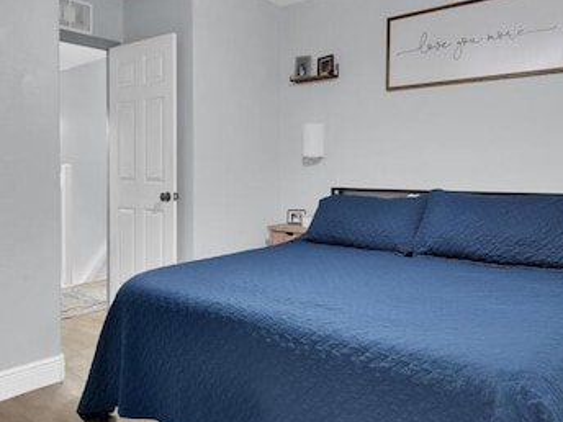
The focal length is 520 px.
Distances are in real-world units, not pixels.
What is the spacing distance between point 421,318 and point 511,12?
2348 millimetres

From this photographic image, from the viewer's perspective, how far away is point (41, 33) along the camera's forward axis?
2680mm

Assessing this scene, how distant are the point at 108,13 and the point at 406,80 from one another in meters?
2.37

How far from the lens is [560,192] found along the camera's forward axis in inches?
119

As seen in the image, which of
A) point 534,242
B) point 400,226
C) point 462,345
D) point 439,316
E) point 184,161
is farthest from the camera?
point 184,161

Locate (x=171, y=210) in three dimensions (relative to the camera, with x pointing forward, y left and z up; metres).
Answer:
(3.66, 0.78, 0.01)

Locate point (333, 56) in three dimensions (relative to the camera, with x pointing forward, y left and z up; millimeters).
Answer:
(3967, -398, 1206)

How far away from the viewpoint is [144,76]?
3774mm

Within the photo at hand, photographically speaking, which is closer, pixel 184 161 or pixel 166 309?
pixel 166 309

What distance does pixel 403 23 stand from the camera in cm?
359

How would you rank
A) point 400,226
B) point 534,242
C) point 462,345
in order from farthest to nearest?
1. point 400,226
2. point 534,242
3. point 462,345

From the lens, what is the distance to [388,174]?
146 inches

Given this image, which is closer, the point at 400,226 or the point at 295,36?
the point at 400,226

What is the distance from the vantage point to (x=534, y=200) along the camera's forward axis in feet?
8.61

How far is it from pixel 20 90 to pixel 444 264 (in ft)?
7.55

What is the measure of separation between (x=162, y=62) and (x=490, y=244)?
247 centimetres

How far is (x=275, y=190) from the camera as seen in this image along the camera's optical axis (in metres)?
4.33

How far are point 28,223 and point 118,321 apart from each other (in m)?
0.86

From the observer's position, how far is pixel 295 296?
1884 mm

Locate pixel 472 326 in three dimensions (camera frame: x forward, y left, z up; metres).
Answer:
(1.57, -0.56, -0.34)

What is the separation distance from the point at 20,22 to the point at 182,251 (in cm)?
181

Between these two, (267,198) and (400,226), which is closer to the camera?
(400,226)

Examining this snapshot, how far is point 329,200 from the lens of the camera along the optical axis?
3315 mm
